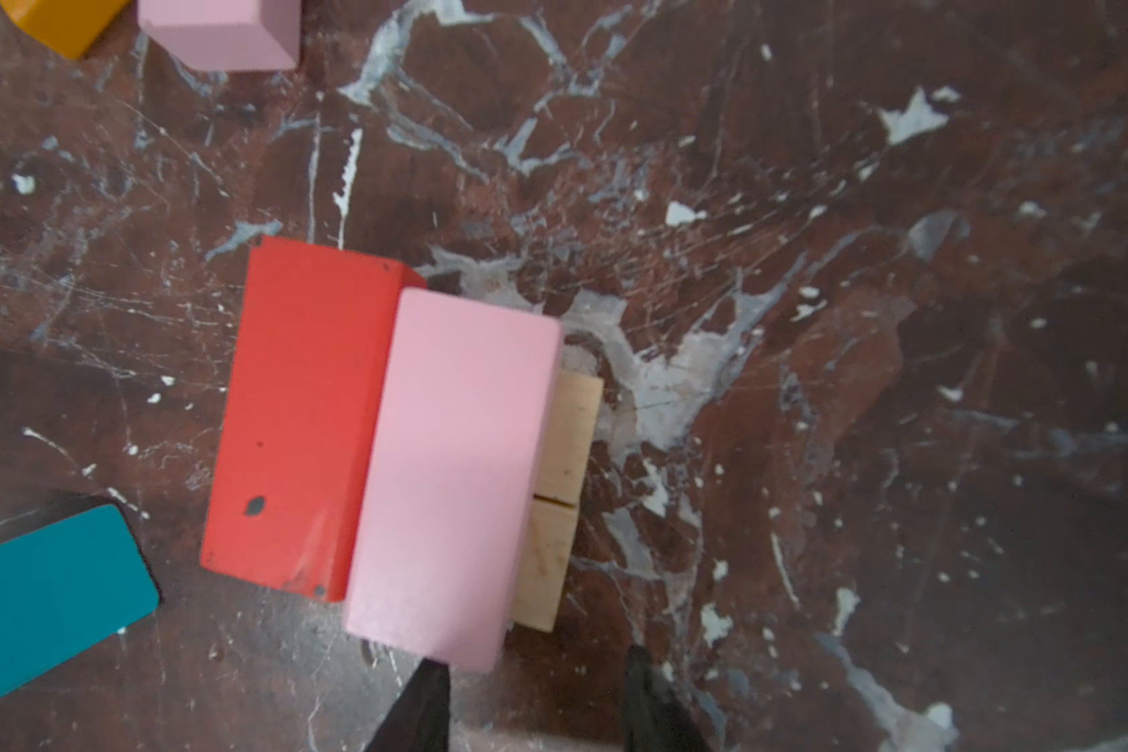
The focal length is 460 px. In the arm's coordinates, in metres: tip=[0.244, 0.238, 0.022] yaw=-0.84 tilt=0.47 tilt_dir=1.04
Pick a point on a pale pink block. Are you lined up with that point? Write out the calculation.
Pale pink block: at (473, 354)
Spot straight below the gripper: (537, 628)
Error right in the picture: about -0.007 m
Error up in the picture: about 0.060 m
Picture right, in the arm's axes = (cos(yaw), sin(yaw)) = (cos(-0.84), sin(-0.84)) = (0.667, -0.745)
Picture up, in the arm's axes = (-sin(yaw), cos(yaw)) = (0.745, 0.667)
Move = error right * picture right + error up * picture up = -0.007 * (0.667, -0.745) + 0.060 * (0.745, 0.667) = (0.040, 0.045) m
Goal = tip + move = (0.244, 0.238) + (0.040, 0.045) = (0.284, 0.283) m
Length of the move = sqrt(0.040^2 + 0.045^2) = 0.060 m
Lined up (within 0.02 m)? 0.060 >= 0.02, so no
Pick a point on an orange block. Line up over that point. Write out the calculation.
Orange block: at (321, 298)
Spot straight below the gripper: (537, 628)
Error right in the picture: about -0.035 m
Error up in the picture: about 0.069 m
Picture right, in the arm's axes = (cos(yaw), sin(yaw)) = (cos(-0.84), sin(-0.84)) = (0.667, -0.745)
Picture up, in the arm's axes = (-sin(yaw), cos(yaw)) = (0.745, 0.667)
Move = error right * picture right + error up * picture up = -0.035 * (0.667, -0.745) + 0.069 * (0.745, 0.667) = (0.028, 0.072) m
Goal = tip + move = (0.244, 0.238) + (0.028, 0.072) = (0.272, 0.310) m
Length of the move = sqrt(0.028^2 + 0.072^2) = 0.077 m
Lined up before the move (within 0.02 m)? 0.077 >= 0.02, so no
